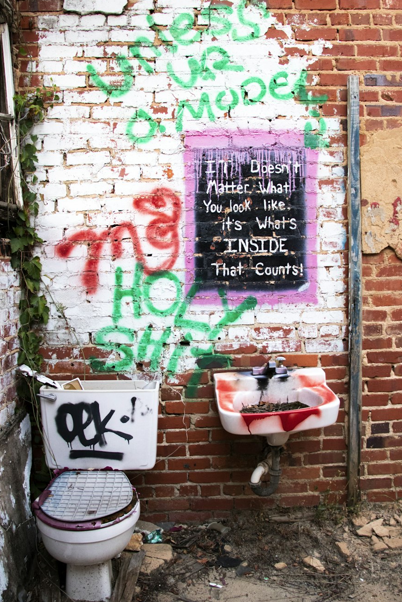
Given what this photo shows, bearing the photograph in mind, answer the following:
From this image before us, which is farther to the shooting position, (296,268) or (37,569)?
(296,268)

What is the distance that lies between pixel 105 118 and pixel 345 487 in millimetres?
2479

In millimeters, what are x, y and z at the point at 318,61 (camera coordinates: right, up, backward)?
(651, 1330, -2626)

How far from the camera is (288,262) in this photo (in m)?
2.68

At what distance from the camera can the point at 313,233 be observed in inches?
106

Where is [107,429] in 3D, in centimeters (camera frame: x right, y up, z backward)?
(-47, -65, -238)

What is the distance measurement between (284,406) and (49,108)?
2055mm

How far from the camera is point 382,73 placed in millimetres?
2654

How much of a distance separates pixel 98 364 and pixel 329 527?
1.56 metres

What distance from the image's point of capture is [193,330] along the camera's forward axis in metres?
2.65

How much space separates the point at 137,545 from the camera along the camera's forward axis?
7.99 ft

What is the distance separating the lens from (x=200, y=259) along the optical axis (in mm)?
2633

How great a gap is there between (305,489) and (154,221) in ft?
5.74

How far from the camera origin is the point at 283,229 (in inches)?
105

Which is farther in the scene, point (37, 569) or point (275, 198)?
point (275, 198)

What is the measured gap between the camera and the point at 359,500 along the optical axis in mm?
2750

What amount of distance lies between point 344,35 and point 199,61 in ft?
2.68

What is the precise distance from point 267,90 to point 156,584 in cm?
260

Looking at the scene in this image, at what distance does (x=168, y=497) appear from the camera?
2.68 metres

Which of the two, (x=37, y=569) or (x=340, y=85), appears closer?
(x=37, y=569)

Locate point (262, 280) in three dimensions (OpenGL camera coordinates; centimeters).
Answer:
(34, 12, -267)
